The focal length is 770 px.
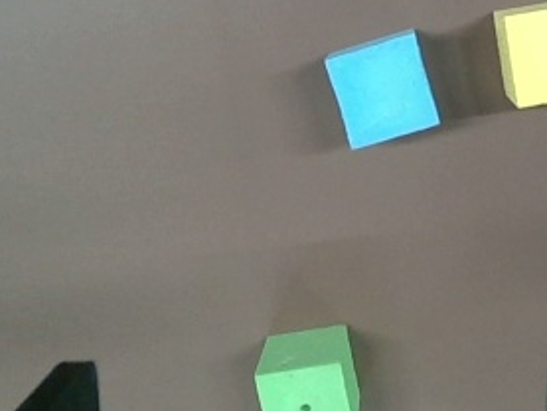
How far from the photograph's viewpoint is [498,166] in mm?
535

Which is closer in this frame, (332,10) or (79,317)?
(332,10)

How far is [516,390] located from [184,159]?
0.304 m

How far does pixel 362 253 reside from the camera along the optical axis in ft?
1.874

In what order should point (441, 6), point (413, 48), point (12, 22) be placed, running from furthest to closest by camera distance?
point (12, 22), point (441, 6), point (413, 48)

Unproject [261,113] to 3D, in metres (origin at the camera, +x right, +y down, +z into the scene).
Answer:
(-0.008, -0.066, 0.552)

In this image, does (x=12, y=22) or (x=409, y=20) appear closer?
(x=409, y=20)

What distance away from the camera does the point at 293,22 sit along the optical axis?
52.9 centimetres

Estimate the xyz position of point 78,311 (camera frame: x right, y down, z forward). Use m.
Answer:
(-0.146, 0.078, 0.620)

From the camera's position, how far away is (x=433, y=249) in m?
0.561

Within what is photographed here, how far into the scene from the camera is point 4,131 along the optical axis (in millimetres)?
587

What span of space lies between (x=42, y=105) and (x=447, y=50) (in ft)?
0.968

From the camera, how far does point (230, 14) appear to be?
53.5 cm

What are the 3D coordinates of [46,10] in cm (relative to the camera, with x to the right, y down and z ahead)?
(-16.0, -13.9, 55.5)

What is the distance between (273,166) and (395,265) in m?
0.116

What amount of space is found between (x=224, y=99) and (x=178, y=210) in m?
0.090

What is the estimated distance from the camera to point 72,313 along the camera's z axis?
622mm

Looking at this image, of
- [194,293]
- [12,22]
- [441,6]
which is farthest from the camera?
[194,293]

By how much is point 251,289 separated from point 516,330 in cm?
20.1

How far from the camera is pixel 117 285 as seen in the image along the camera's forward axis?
0.609 m

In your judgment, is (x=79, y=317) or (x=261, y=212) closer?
(x=261, y=212)

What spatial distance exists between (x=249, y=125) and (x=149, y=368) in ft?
0.684

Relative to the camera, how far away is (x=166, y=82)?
557mm
